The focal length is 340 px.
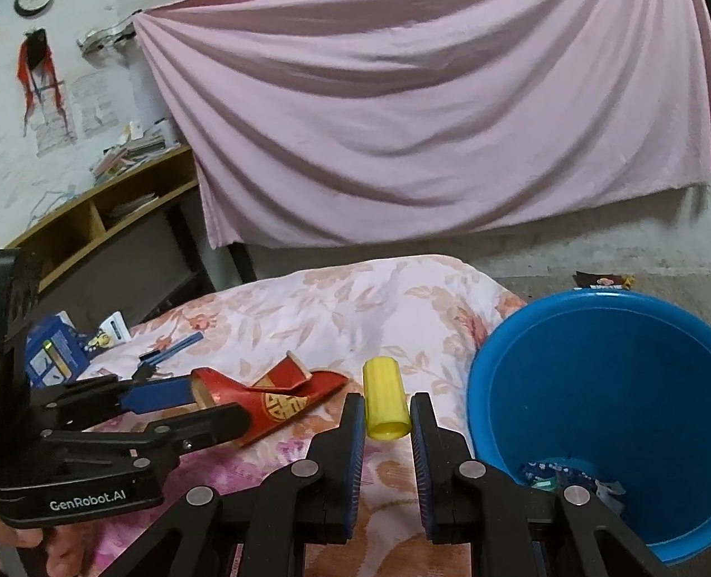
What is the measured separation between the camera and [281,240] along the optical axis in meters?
1.156

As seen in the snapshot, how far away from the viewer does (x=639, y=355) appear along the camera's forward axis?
10.24 inches

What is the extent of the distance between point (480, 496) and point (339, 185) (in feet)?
3.353

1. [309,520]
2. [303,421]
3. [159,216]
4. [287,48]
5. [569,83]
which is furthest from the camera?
[159,216]

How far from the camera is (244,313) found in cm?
34.5

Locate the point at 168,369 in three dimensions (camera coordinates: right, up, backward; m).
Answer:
(-0.183, -0.075, -0.292)

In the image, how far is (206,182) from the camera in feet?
3.631

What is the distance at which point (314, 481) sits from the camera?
0.231 ft

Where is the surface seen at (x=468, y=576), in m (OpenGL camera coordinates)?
(0.047, -0.123, -0.103)

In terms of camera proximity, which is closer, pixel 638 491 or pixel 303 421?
pixel 303 421

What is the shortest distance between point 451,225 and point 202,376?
2.981 ft

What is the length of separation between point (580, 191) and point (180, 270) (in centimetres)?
159.2

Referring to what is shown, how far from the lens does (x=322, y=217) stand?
106.8 centimetres

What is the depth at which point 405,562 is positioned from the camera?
4.32 inches

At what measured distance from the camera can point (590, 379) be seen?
12.00 inches

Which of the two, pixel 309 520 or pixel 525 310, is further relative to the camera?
pixel 525 310

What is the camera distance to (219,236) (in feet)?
3.967

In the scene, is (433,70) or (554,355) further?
(433,70)

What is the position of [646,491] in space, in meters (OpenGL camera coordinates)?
(0.342, -0.235, -0.240)

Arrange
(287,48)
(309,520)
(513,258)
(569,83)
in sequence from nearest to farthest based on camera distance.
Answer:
(309,520) < (569,83) < (287,48) < (513,258)

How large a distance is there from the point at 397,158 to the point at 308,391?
888 millimetres

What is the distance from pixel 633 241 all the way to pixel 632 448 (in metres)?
0.932

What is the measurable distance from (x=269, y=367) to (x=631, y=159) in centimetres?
104.8
